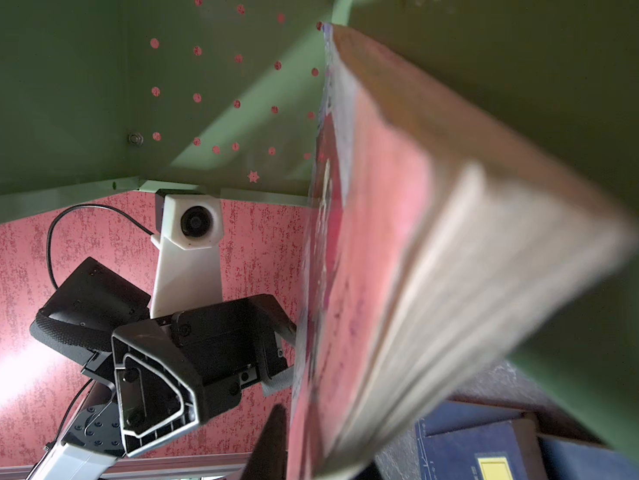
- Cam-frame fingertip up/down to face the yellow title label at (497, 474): down
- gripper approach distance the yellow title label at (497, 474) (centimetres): 3.8
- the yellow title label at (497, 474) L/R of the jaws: right
